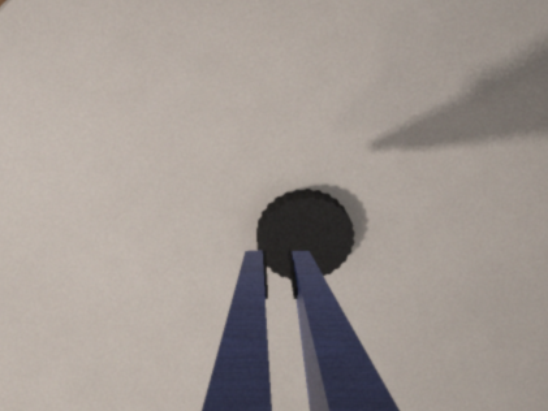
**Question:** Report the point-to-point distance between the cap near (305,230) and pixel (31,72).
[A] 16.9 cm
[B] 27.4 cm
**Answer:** [A] 16.9 cm

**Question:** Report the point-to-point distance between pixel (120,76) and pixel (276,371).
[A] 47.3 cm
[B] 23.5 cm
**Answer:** [B] 23.5 cm

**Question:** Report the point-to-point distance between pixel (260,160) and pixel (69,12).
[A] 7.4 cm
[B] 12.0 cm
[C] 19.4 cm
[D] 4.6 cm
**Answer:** [B] 12.0 cm

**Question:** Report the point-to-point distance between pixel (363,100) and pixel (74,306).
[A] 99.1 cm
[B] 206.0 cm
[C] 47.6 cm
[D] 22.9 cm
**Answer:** [D] 22.9 cm

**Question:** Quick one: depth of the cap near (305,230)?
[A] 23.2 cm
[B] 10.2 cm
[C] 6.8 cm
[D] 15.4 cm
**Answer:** [A] 23.2 cm

